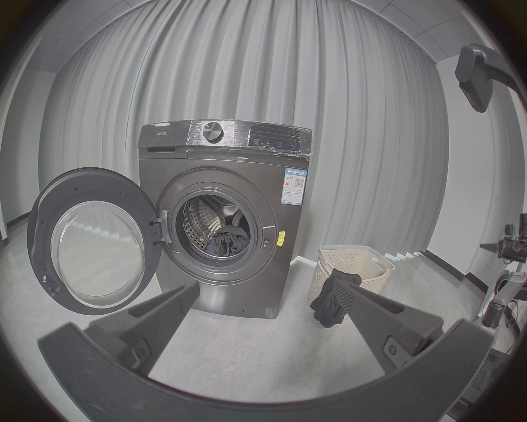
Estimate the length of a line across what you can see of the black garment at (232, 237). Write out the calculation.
Physical size ≈ 17.2 cm
Edge pixels: (211, 248), (245, 232)
Apparent size = √((245 − 211)² + (248 − 232)²) = 38 px
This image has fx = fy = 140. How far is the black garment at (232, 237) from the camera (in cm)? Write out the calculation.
Depth = focal length × physical size ÷ apparent size = 140 × 17.2 ÷ 38 = 63.4 cm
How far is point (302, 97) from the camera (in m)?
0.82
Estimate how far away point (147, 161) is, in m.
0.41
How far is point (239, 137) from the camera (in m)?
0.39
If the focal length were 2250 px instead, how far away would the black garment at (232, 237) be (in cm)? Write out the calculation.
Depth = focal length × physical size ÷ apparent size = 2250 × 17.2 ÷ 38 = 1018.4 cm
